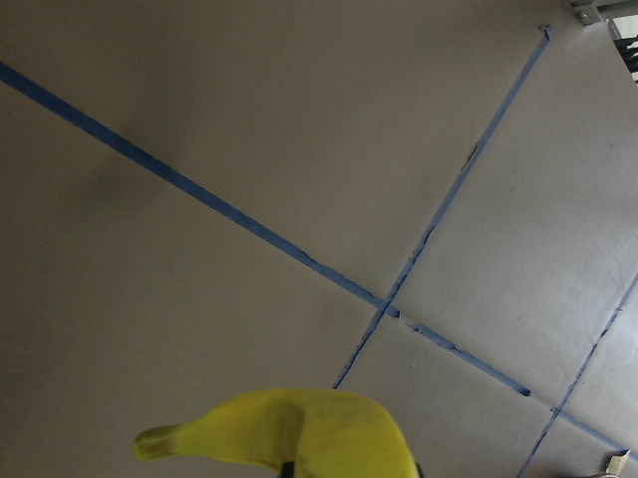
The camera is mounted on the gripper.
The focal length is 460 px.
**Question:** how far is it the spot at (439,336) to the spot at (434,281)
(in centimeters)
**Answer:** Straight line: 7.0 centimeters.

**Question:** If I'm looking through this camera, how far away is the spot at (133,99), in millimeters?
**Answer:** Depth: 319 millimeters.

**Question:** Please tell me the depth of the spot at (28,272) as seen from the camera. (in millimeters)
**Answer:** Maybe 317 millimeters.

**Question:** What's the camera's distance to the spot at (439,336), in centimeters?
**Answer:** 52.2 centimeters.

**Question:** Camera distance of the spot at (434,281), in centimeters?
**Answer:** Close to 49.7 centimeters.

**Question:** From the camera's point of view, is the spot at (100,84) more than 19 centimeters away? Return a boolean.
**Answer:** true

